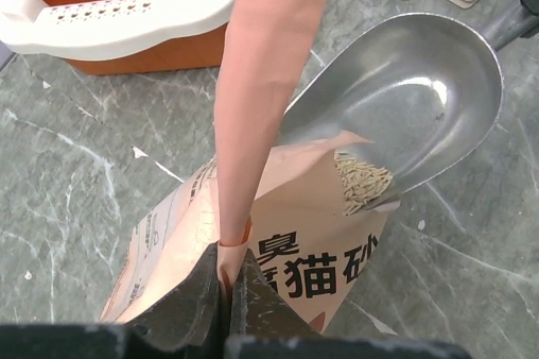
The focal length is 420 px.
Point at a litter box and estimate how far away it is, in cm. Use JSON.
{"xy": [111, 11], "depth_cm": 37.7}
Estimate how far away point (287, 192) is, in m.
0.168
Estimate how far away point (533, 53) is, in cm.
35.6
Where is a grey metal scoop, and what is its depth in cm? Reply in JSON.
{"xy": [416, 85], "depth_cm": 21.5}
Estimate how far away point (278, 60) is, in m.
0.097
